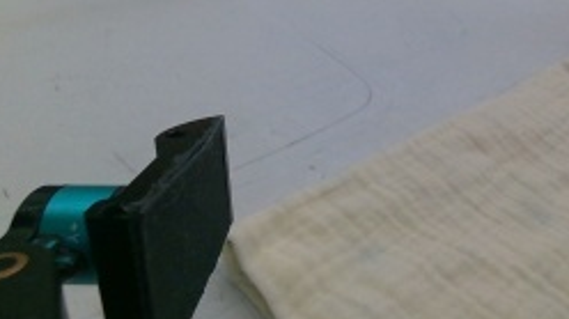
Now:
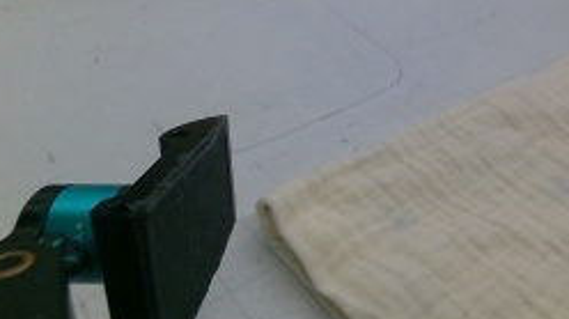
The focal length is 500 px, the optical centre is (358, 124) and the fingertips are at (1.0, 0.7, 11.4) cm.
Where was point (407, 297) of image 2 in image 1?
out of view
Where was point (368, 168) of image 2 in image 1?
[334, 197]
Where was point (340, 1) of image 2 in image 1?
[311, 22]
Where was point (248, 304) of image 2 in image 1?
out of view
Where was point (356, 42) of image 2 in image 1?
[326, 65]
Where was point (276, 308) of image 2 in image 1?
out of view
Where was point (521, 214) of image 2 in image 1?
[489, 240]
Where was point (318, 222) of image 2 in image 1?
[282, 256]
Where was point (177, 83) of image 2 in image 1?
[141, 111]
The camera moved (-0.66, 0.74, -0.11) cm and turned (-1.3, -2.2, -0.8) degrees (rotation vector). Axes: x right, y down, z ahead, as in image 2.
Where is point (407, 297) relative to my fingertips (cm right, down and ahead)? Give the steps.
In image 1: out of view, so can't triangulate
Depth by eye ≈ 17.9 cm
Right of the camera = (x − centre x) × depth / focal length = (407 − 358) × 17.9 / 500 = 1.8 cm
Down from the camera = (y − centre y) × depth / focal length = (297 − 124) × 17.9 / 500 = 6.2 cm
From the fingertips = (right, down, depth) − fingertips = (1.8, 6.2, 17.9) − (1.0, 0.7, 11.4) = (0.8, 5.5, 6.5) cm
Between the fingers? no
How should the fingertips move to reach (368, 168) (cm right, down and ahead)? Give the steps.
In image 1: (334, 197)
Lens distortion: small
Without the rotation = (334, 197) rotated by (1.3, 2.2, 0.8) degrees = (352, 185)
Parallax in y = 185 − 168 = 17 px
Pixels from centre = 185 − 124 = 61 px
Depth = (focal length × move down − pixels from centre × move ahead) / parallax = (500 × 0.74 − 61 × (-0.11)) / 17 = (370 − (-6.71)) / 17 = 376.71 / 17 = 22.2 cm
Right of the camera = (x − centre x) × depth / focal length = (368 − 358) × 22.2 / 500 = 0.4 cm
Down from the camera = (y − centre y) × depth / focal length = (168 − 124) × 22.2 / 500 = 2.0 cm
From the fingertips = (right, down, depth) − fingertips = (0.4, 2.0, 22.2) − (1.0, 0.7, 11.4) = (-0.6, 1.3, 10.8) cm
Between the fingers? no
